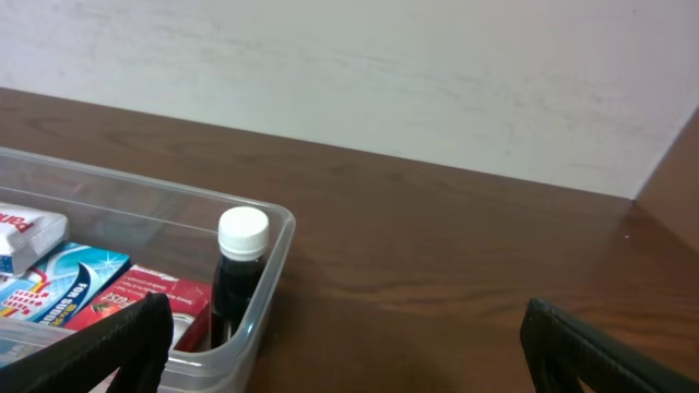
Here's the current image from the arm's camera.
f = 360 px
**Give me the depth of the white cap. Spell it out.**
eight inches

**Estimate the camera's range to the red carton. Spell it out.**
ten inches

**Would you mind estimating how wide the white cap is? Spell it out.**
one inch

